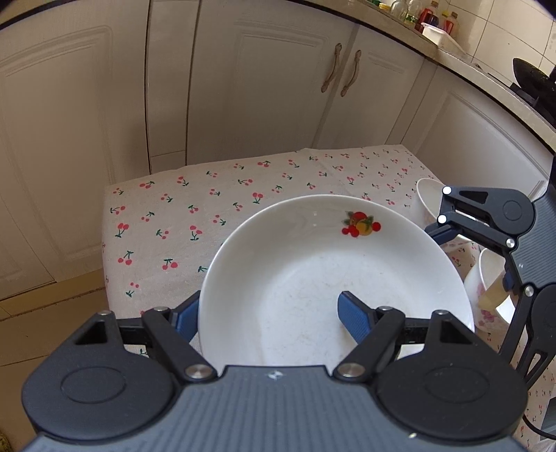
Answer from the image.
Question: How far is the spot at pixel (328, 158) from where the picture was taken?
Answer: 378 millimetres

Question: Estimate the real-world distance between the spot at pixel (317, 322) and the spot at pixel (222, 416).
Answer: 125 millimetres

Question: Answer this for the image: the spot at pixel (387, 282) closer to the camera than the spot at pixel (100, 63)?
Answer: yes

